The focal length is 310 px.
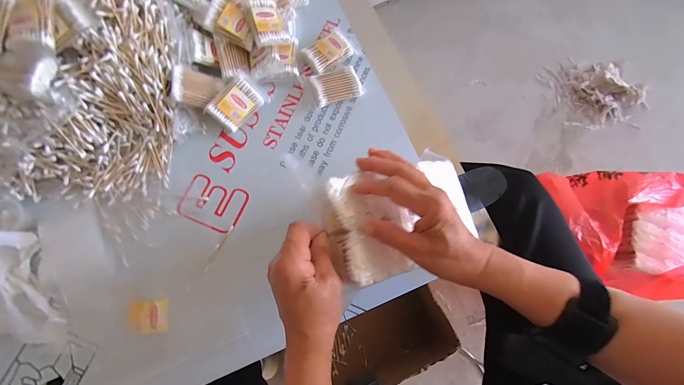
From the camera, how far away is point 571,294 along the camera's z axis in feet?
0.847

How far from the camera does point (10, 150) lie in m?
0.409

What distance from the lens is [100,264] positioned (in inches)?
16.69

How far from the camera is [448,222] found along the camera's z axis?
0.888 feet

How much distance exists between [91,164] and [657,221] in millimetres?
1023

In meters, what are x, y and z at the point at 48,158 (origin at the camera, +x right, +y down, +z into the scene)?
(-0.406, -0.047, 0.431)

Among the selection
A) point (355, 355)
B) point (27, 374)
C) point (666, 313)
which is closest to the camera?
point (666, 313)

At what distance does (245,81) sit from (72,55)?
0.227 metres

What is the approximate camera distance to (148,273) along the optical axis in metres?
0.429

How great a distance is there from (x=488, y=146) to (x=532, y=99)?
0.788 feet

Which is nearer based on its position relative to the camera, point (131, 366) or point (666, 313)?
point (666, 313)

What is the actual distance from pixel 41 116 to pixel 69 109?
3.0cm

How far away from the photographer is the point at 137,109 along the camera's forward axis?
45.3 centimetres

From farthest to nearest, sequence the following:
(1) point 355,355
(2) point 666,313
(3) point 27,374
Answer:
(1) point 355,355 > (3) point 27,374 > (2) point 666,313

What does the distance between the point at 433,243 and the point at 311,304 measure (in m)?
0.117

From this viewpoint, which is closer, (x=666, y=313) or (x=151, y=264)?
(x=666, y=313)

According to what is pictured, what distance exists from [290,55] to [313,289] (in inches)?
15.81

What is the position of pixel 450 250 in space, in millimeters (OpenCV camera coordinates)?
(94, 50, 270)

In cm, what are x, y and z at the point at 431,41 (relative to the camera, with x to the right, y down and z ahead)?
(33.9, -57.1, 118.6)

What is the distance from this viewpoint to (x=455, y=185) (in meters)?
0.410

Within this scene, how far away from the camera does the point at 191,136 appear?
1.580 ft

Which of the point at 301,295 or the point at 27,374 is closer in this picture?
the point at 301,295

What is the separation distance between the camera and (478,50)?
1.202m
